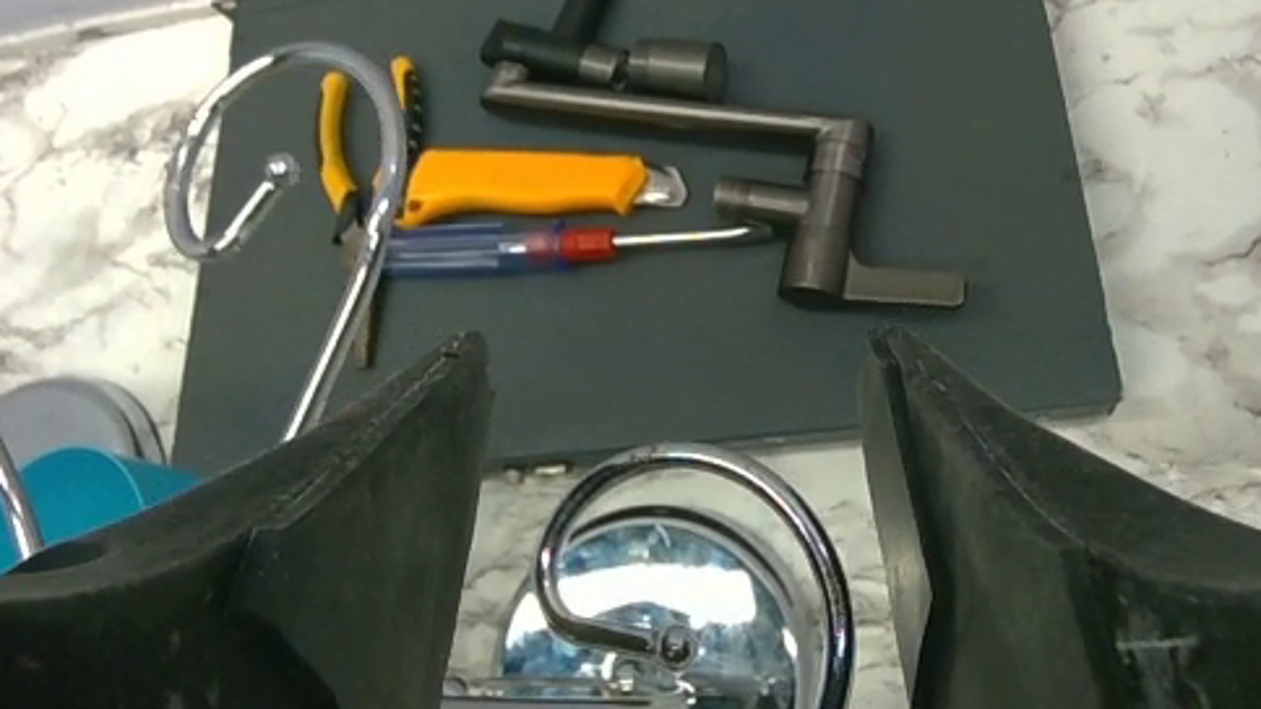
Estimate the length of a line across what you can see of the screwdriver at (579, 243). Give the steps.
Physical size ~ 18.4 cm
Endpoints: (386, 253), (766, 235)
Apparent size = sqrt((766 - 386)**2 + (253 - 235)**2) = 380 px
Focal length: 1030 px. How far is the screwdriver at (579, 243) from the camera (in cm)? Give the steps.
Depth = focal length * physical size / apparent size = 1030 * 18.4 / 380 = 49.9 cm
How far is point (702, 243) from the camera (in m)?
0.469
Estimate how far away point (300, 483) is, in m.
0.090
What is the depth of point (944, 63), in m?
0.476
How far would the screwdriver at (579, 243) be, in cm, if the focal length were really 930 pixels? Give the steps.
Depth = focal length * physical size / apparent size = 930 * 18.4 / 380 = 45.0 cm
